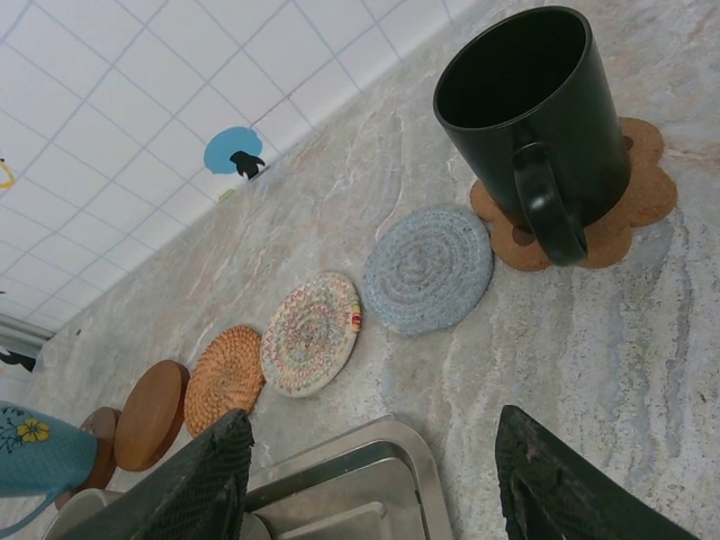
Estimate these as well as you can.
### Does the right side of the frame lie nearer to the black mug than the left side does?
Yes

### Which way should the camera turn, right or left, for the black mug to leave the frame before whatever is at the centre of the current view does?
Left

